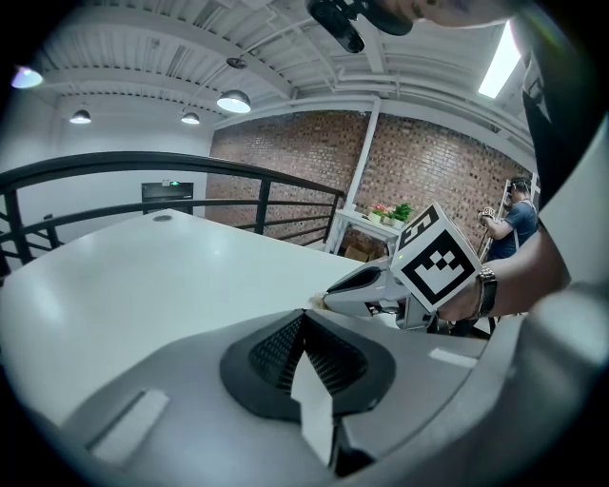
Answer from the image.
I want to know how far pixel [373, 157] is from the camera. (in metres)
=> Its depth is about 1.870 metres.
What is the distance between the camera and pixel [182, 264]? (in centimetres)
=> Approximately 22.4 centimetres.
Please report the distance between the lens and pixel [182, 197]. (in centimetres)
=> About 447.3 centimetres from the camera.
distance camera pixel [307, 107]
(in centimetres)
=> Depth: 221.9 centimetres.
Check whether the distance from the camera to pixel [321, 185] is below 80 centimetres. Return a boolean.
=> false
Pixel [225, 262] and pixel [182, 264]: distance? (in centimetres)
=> Straight line: 8.4 centimetres.
